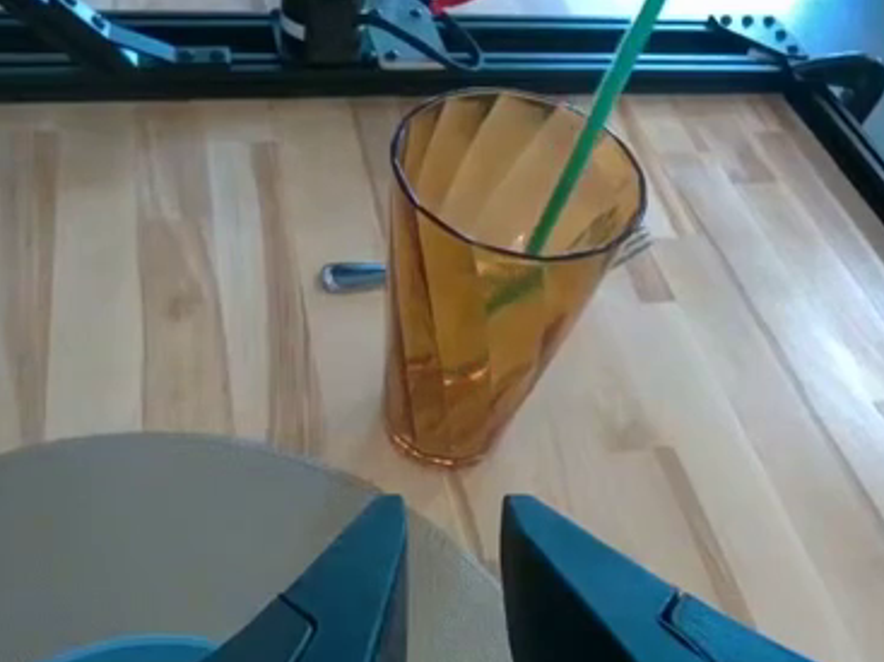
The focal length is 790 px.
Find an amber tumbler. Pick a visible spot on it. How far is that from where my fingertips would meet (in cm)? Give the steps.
Where the fingertips would meet: pixel (473, 539), depth: about 10.9 cm
Amber tumbler: pixel (502, 270), depth: about 25.7 cm
Forward = object depth - fingertip depth = 25.7 - 10.9 = 14.8 cm
Right of the fingertips: about 2.4 cm
Down from the fingertips: about -6.3 cm
Straight-line distance = sqrt(forward^2 + right^2 + down^2) = sqrt(14.8^2 + 2.4^2 + (-6.3)^2) = 16.3 cm
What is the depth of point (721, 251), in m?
0.50
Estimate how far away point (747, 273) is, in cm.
49.1
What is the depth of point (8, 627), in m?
0.31
